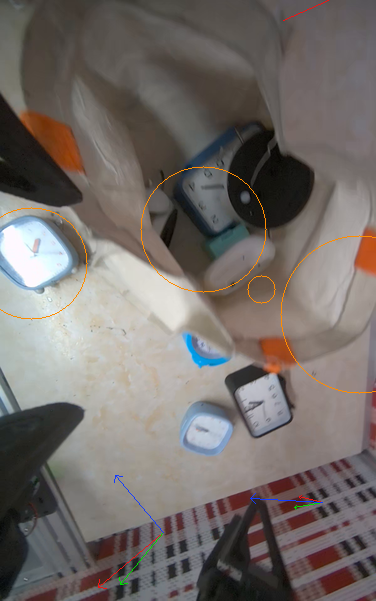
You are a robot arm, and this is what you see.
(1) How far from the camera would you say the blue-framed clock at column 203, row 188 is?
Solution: Roughly 31.7 cm.
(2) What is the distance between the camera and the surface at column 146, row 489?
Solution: Roughly 48.7 cm.
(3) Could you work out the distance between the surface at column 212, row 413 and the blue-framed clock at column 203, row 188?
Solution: Roughly 40.6 cm.
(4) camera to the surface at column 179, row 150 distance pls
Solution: Roughly 30.0 cm.
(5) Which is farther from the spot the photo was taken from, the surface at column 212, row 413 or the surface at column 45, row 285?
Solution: The surface at column 212, row 413.
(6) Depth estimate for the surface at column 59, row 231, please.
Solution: Roughly 30.7 cm.
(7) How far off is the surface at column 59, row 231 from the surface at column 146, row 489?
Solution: Roughly 57.3 cm.
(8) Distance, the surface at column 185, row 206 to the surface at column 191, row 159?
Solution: Roughly 6.3 cm.
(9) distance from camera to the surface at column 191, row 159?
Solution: Roughly 30.7 cm.
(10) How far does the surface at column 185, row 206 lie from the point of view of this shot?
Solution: Roughly 33.3 cm.
